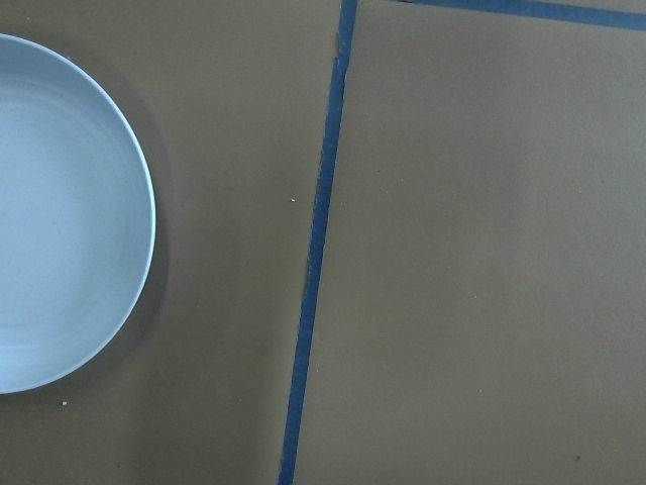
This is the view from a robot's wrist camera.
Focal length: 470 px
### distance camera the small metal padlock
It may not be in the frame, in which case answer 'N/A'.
N/A

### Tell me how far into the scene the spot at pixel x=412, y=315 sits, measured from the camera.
12.4 in

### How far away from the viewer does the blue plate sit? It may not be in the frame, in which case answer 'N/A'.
12.3 in

